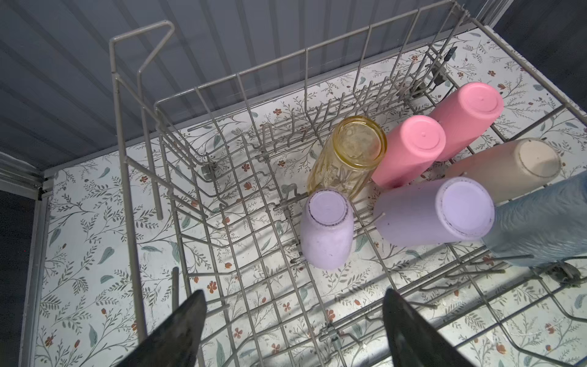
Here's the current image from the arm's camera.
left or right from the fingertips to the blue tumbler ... right
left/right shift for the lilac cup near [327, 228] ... right by 4 centimeters
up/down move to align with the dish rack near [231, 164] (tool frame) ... down by 6 centimeters
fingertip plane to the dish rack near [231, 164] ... 32 centimeters
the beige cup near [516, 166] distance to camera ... 24 centimeters
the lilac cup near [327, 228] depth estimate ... 22 centimeters
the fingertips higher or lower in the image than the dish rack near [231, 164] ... lower
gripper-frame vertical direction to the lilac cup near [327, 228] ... down
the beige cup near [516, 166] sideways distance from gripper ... right by 27 centimeters
